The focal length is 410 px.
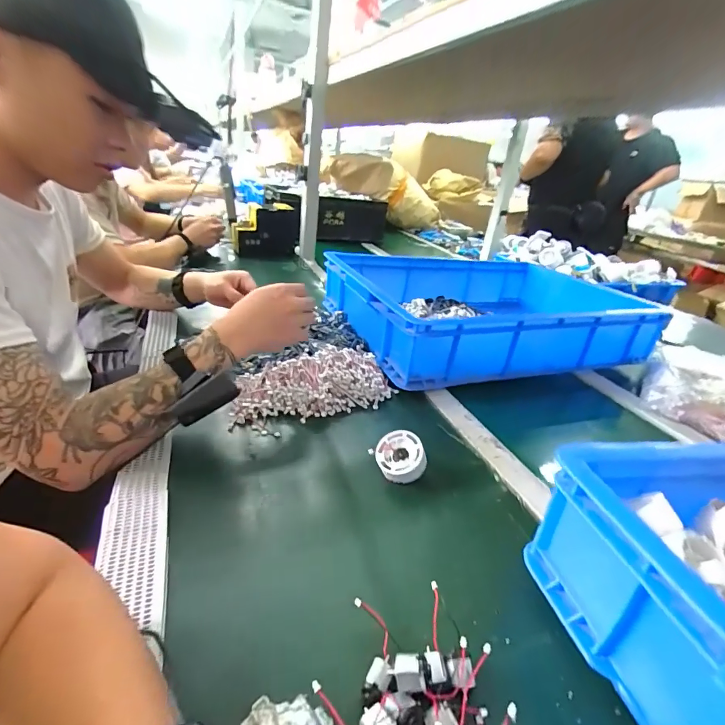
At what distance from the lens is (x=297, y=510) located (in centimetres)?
42.8

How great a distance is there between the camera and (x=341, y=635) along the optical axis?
0.310 metres

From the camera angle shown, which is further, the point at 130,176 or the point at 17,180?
the point at 130,176

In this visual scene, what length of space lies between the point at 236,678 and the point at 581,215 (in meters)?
2.095

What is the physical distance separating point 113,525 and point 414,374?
420mm

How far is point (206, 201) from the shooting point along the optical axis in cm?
198.7

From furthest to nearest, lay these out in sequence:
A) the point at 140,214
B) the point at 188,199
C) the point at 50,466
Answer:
1. the point at 188,199
2. the point at 140,214
3. the point at 50,466

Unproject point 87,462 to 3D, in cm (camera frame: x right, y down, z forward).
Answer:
(-29.0, 10.5, 43.1)

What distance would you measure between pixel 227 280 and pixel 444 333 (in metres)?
0.389

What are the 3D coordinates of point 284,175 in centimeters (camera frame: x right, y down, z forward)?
(-47.7, -114.9, 250.9)

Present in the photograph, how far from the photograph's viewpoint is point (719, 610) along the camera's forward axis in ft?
0.719

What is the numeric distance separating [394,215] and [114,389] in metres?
1.966

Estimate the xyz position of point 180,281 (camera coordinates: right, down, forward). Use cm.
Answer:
(-34.9, -15.5, 78.3)

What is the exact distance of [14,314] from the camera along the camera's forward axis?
42.8 cm

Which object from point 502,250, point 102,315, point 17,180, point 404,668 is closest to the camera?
point 404,668

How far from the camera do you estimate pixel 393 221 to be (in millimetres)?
2219

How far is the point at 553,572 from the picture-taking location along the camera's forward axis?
13.62 inches

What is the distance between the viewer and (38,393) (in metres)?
0.417

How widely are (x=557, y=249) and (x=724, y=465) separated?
110.8 cm

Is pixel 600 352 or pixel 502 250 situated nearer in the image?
pixel 600 352

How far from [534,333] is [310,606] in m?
0.535

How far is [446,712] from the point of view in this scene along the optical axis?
0.264 meters

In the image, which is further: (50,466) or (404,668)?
(50,466)
